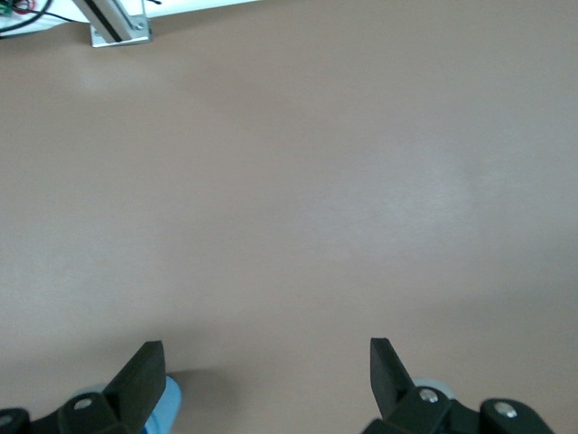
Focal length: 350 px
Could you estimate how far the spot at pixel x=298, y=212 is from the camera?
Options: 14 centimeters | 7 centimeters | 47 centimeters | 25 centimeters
47 centimeters
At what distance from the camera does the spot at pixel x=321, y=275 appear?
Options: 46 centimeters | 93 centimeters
46 centimeters
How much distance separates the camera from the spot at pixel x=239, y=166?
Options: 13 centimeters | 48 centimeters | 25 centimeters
48 centimeters
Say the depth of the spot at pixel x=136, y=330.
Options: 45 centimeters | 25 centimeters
45 centimeters
